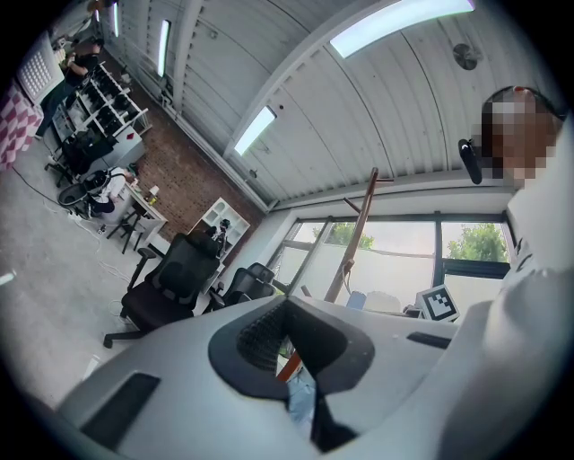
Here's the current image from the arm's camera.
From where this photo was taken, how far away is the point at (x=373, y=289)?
The depth is 133.0 cm.
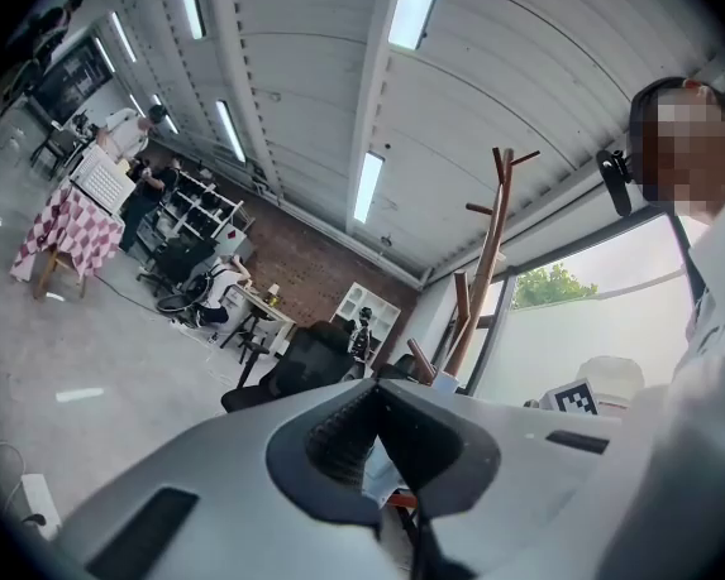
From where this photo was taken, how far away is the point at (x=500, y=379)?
The depth is 139.9 cm.
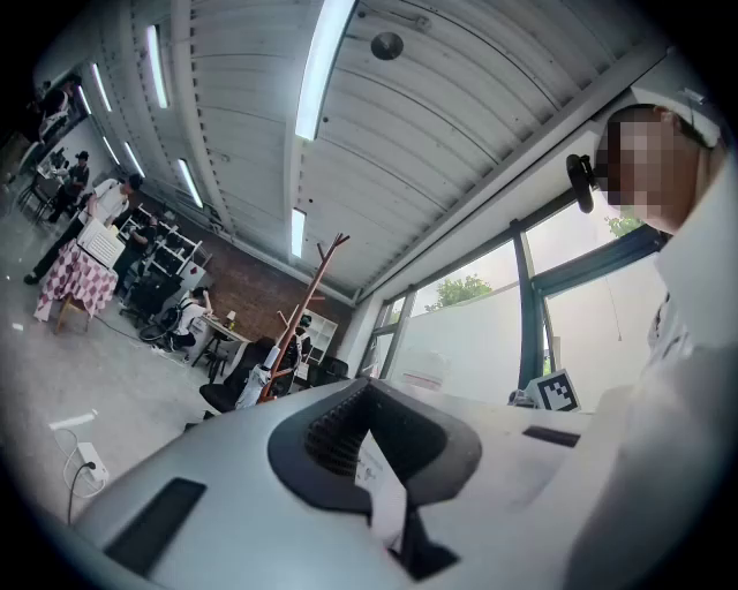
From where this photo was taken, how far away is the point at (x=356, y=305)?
The depth is 438.0 cm.
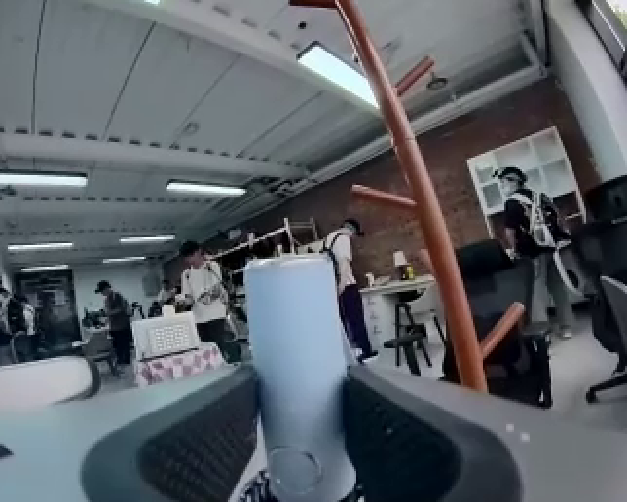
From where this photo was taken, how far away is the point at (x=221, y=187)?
The depth is 393.5 cm.
